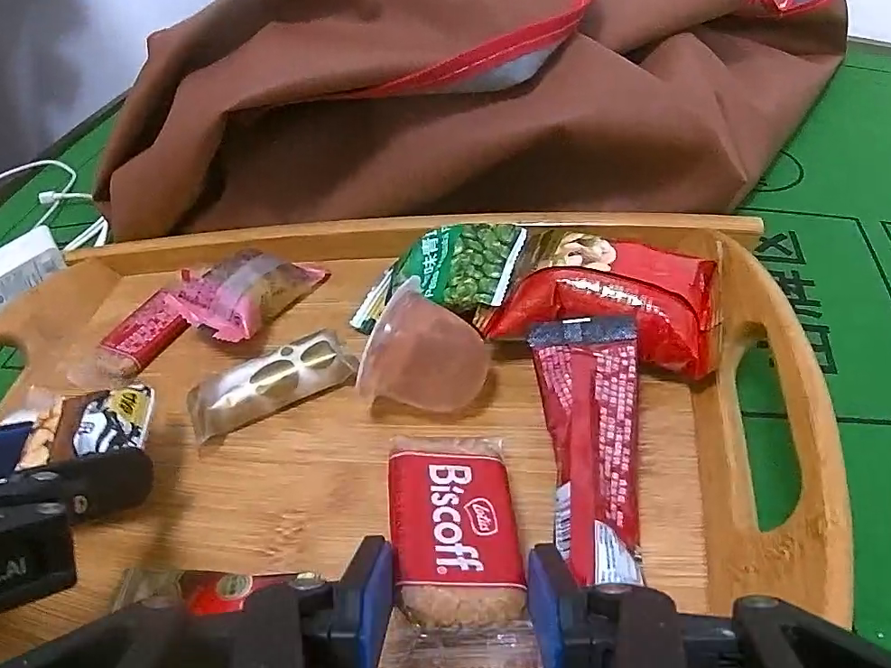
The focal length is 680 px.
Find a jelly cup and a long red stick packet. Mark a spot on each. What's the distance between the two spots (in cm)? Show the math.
Jelly cup: at (426, 357), depth ≈ 22.5 cm
Long red stick packet: at (587, 377), depth ≈ 20.6 cm
Gap in the image plane ≈ 5.1 cm
Depth gap = 22.5 - 20.6 = 1.9 cm
Straight-line distance = √(gap in the image plane² + depth gap²) = √(5.1² + 1.9²) = 5.4 cm
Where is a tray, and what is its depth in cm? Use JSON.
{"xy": [291, 492], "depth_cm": 22.3}
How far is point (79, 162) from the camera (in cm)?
56.6
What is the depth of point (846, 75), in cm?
49.3
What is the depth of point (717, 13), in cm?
36.1
